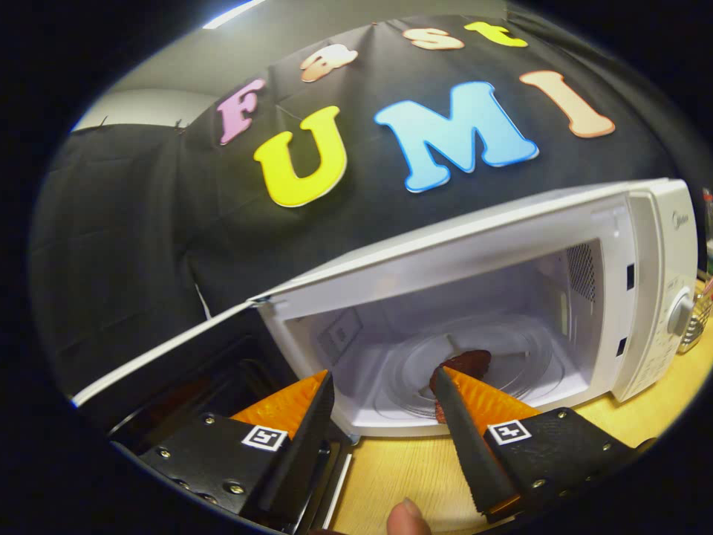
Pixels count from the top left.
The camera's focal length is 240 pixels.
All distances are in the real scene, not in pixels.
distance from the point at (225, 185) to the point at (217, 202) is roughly 0.073 m
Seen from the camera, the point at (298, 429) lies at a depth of 0.079 m.
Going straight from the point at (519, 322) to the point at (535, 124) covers 0.520 m.
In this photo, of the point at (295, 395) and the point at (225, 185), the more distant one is the point at (225, 185).
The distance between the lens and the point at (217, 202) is 0.731 m.
